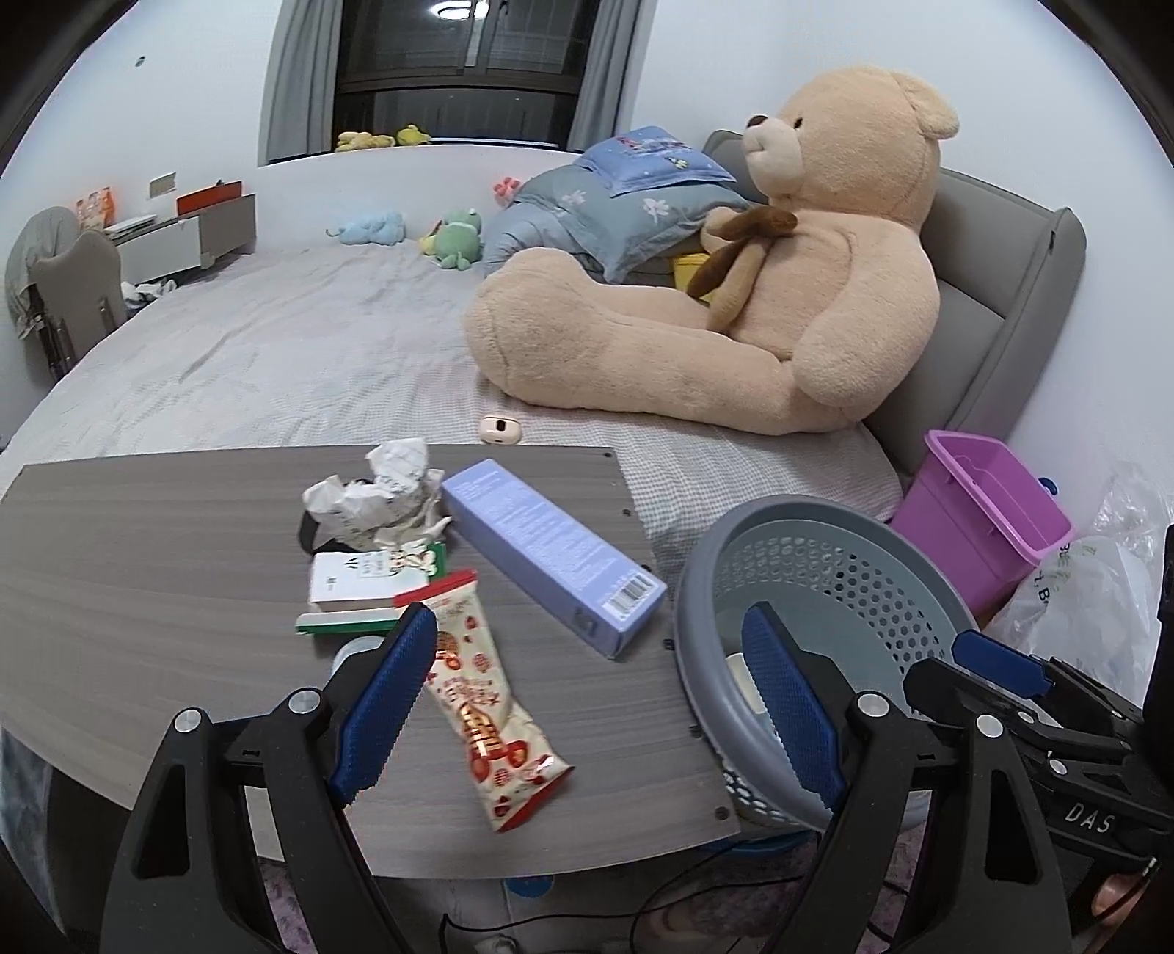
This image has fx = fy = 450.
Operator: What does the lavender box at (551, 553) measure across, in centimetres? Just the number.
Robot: 5.3
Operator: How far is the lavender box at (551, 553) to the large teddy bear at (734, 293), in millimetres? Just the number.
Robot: 628
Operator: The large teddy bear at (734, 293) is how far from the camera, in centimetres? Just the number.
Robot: 67.6
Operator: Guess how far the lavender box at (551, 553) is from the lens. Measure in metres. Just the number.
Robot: 0.252
